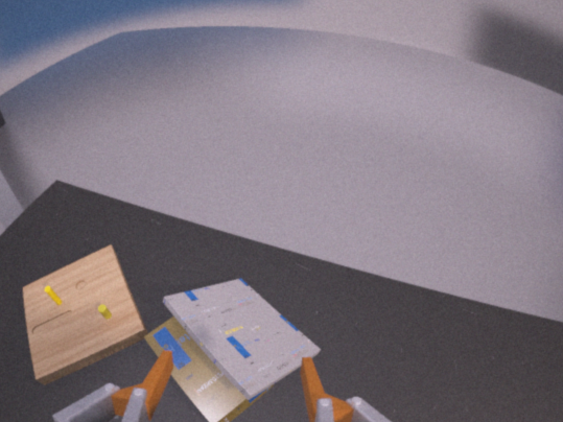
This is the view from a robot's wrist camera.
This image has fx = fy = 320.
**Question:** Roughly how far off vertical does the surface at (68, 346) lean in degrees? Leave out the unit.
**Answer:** 90

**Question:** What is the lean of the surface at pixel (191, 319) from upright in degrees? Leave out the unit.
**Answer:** 59

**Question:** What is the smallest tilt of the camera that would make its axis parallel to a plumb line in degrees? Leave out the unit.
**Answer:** 46

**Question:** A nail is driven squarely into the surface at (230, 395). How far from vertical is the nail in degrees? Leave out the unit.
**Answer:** 0

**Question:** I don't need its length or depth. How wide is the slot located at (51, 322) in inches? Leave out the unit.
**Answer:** 0.5

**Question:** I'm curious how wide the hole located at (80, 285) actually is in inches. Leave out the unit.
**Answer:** 0.6

